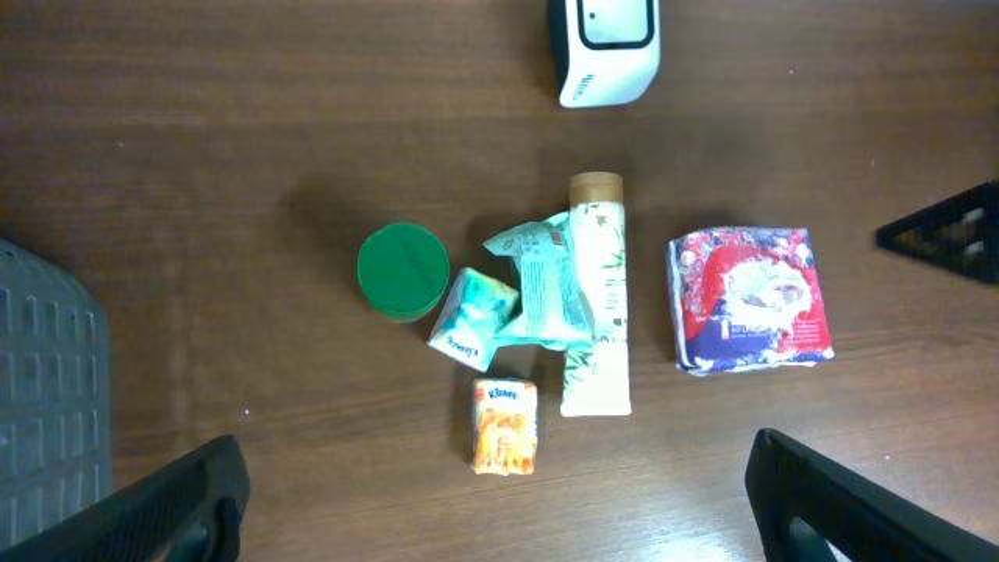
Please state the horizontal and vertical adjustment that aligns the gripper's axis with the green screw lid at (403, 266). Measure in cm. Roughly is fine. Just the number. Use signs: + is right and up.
[-7, -8]
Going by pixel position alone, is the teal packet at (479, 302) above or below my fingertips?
above
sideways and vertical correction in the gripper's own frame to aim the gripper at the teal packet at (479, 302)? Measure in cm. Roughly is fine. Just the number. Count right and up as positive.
[-2, -13]
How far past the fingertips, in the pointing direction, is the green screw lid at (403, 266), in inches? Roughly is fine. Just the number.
10
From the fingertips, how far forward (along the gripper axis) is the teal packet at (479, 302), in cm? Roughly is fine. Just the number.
30
